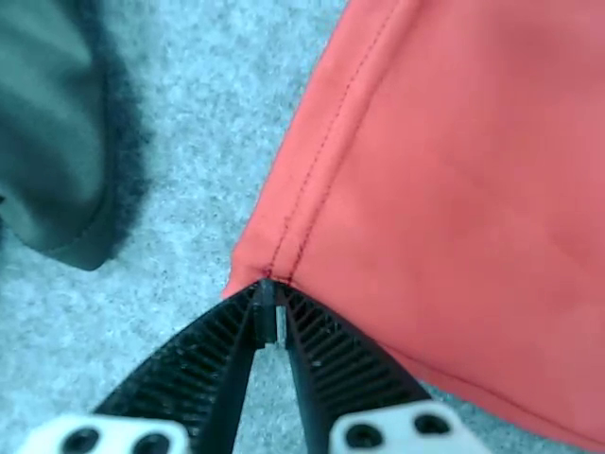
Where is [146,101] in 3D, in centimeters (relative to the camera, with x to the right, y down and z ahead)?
(-4.1, -3.4, 12.2)

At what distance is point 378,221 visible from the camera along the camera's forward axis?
0.123 meters

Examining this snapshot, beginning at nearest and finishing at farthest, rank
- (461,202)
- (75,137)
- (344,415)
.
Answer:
(344,415) → (75,137) → (461,202)

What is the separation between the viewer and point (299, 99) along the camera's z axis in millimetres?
125

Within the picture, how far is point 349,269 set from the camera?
0.410 feet

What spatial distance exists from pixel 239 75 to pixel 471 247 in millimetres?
83

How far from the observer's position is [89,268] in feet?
0.391

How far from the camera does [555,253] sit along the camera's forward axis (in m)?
0.124

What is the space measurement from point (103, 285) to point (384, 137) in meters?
0.091

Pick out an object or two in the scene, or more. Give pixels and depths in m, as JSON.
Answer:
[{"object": "stitched hem", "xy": [312, 181], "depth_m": 0.121}]

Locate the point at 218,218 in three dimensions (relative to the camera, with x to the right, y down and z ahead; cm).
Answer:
(-2.1, -0.1, 12.6)

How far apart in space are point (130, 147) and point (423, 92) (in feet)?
0.273

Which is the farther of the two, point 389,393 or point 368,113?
point 368,113

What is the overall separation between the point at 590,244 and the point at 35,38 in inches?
5.99

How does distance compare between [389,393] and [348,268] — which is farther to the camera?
[348,268]

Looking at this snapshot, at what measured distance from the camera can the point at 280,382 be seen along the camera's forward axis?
13.3 cm

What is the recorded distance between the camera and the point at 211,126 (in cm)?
12.3

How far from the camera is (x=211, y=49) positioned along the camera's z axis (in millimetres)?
121
